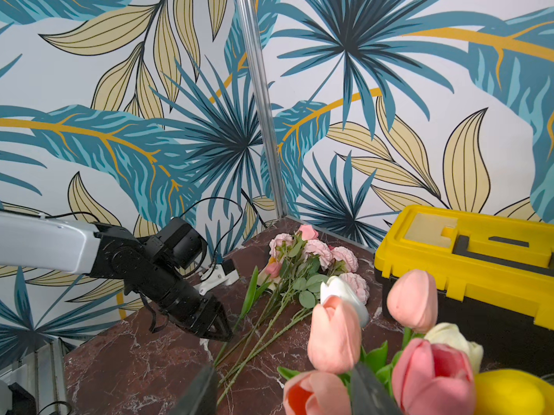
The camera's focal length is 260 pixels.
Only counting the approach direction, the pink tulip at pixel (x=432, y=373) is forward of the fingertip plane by two centimetres.
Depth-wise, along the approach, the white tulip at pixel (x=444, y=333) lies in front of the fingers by six centimetres.
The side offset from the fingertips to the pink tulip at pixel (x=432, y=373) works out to seven centimetres to the right.
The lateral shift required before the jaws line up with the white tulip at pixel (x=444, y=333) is ten centimetres to the right.
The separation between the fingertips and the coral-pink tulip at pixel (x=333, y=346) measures eight centimetres.
